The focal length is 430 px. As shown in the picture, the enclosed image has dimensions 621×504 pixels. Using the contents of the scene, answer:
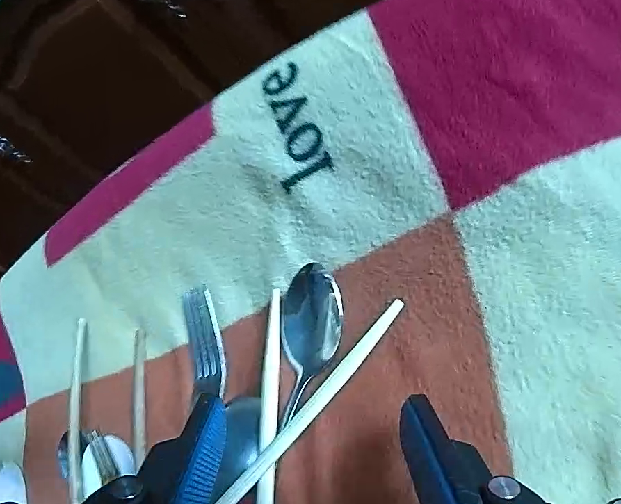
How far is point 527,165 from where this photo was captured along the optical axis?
0.456 feet

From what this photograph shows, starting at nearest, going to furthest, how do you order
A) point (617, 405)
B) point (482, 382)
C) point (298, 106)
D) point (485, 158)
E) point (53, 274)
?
point (617, 405) → point (482, 382) → point (485, 158) → point (298, 106) → point (53, 274)

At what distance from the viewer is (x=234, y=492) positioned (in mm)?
138

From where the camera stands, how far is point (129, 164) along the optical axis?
0.223 meters

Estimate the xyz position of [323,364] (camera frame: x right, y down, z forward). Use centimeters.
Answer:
(0.5, 4.2, 15.8)

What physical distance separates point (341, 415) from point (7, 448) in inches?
12.91

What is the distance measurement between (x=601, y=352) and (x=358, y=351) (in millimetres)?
84

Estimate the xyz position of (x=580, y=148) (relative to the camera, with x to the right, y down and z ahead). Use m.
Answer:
(0.098, -0.040, 0.131)

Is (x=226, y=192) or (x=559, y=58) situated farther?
(x=226, y=192)

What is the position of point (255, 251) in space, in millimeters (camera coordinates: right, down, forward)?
(-24, 0, 191)

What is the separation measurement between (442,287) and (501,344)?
30 mm

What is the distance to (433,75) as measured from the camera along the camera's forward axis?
0.503 feet

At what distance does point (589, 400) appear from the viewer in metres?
0.104

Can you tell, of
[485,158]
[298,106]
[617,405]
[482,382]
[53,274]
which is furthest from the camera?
[53,274]

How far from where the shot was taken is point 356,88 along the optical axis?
16.7 centimetres

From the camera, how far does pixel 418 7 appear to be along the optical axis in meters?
0.155

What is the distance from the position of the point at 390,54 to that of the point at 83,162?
68.5 centimetres

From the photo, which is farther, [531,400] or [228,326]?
[228,326]

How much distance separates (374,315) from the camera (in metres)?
0.158

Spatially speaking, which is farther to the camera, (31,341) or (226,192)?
(31,341)

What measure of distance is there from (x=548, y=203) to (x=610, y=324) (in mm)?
47

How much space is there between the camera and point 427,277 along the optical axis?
0.151 metres

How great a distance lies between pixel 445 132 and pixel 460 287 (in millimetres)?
58
